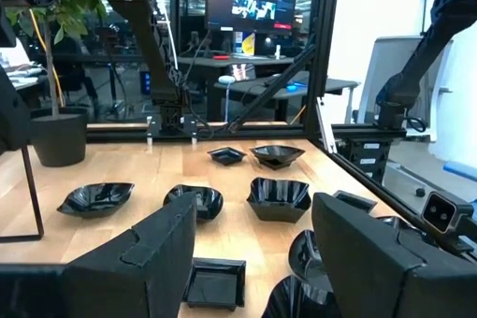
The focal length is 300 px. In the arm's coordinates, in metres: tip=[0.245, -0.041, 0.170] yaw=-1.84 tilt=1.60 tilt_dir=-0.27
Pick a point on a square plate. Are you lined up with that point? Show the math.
Square plate: pixel (211, 282)
Spot straight below the gripper: below the image
Gap right in the image ≈ -0.021 m
Gap up in the image ≈ 0.159 m
Image right, in the arm's axes = (cos(yaw), sin(yaw)) = (cos(-1.84), sin(-1.84)) = (-0.266, -0.964)
Image up, in the arm's axes = (-sin(yaw), cos(yaw)) = (0.964, -0.266)
Move = gap right · image right + gap up · image up = -0.021 · (-0.266, -0.964) + 0.159 · (0.964, -0.266) = (0.159, -0.022) m
Goal = tip + move = (0.245, -0.041) + (0.159, -0.022) = (0.404, -0.063) m
Length of the move = √(0.159² + (-0.022)²) = 0.161 m
Lined up (within 0.02 m)? 0.161 ≥ 0.02, so no
